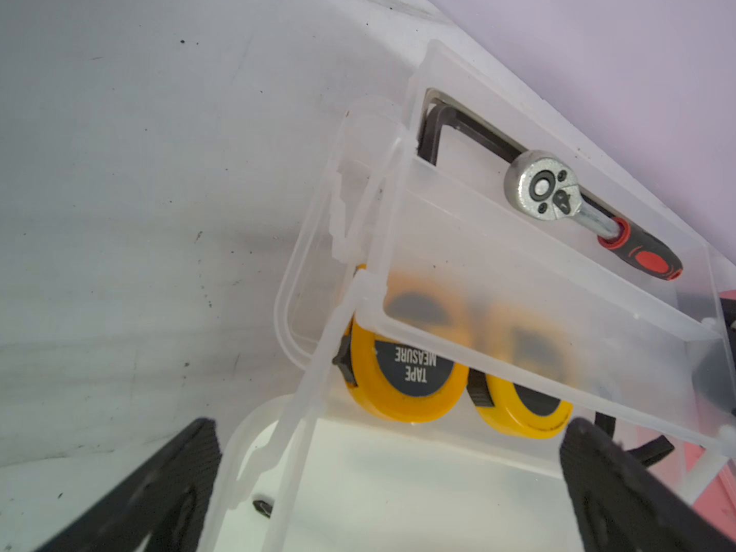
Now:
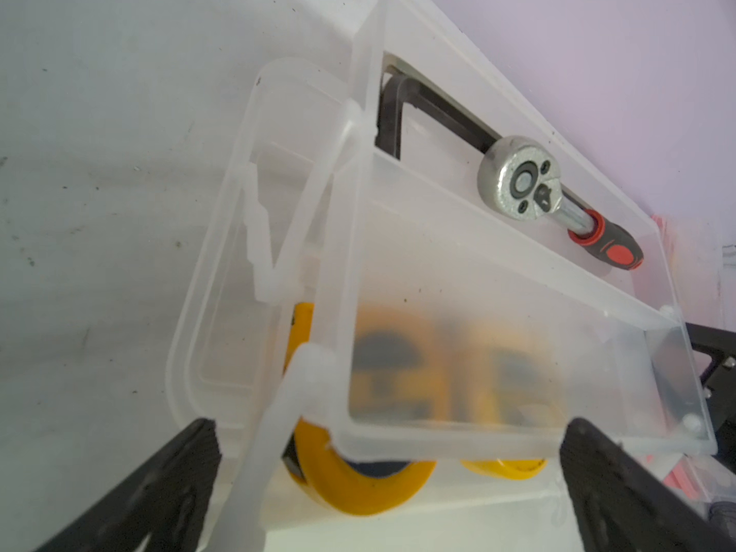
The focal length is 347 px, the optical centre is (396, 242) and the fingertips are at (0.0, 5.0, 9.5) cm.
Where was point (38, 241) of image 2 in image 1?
[214, 290]
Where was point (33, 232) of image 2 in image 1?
[212, 283]
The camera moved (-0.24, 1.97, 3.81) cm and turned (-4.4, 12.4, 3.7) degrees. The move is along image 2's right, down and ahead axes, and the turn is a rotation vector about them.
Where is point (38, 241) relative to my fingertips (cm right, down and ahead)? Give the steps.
Match in image 1: (214, 290)
Lens distortion: small
Corrected for the turn = (214, 290) rotated by (4.4, -12.4, -3.7) degrees = (110, 284)
Shift in x = 110 - 38 = 72 px
Pixels from centre = 110 - 396 = -286 px
Depth = (focal length * move right - pixels from centre * move ahead) / shift = (347 * (-0.24) - (-286) * 3.81) / 72 = (-83.28 - (-1089.66)) / 72 = 1006.38 / 72 = 14.0 cm
Right of the camera = (x - centre x) * depth / focal length = (38 - 396) * 14.0 / 347 = -14.4 cm
Down from the camera = (y - centre y) * depth / focal length = (241 - 242) * 14.0 / 347 = 0.0 cm
Offset = (right, down, depth) - fingertips = (-14.4, 0.0, 14.0) - (0.0, 5.0, 9.5) = (-14.4, -5.0, 4.5) cm
If I closed now, would that point be between the fingertips? no
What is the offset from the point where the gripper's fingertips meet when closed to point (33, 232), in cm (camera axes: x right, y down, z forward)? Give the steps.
Match in image 1: (212, 283)
Lens distortion: small
Corrected for the turn = (212, 283) rotated by (4.4, -12.4, -3.7) degrees = (106, 277)
Shift in x = 106 - 33 = 73 px
Pixels from centre = 106 - 396 = -290 px
Depth = (focal length * move right - pixels from centre * move ahead) / shift = (347 * (-0.24) - (-290) * 3.81) / 73 = (-83.28 - (-1104.9)) / 73 = 1021.62 / 73 = 14.0 cm
Right of the camera = (x - centre x) * depth / focal length = (33 - 396) * 14.0 / 347 = -14.6 cm
Down from the camera = (y - centre y) * depth / focal length = (232 - 242) * 14.0 / 347 = -0.4 cm
Offset = (right, down, depth) - fingertips = (-14.6, -0.4, 14.0) - (0.0, 5.0, 9.5) = (-14.6, -5.4, 4.5) cm
If I closed now, would that point be between the fingertips? no
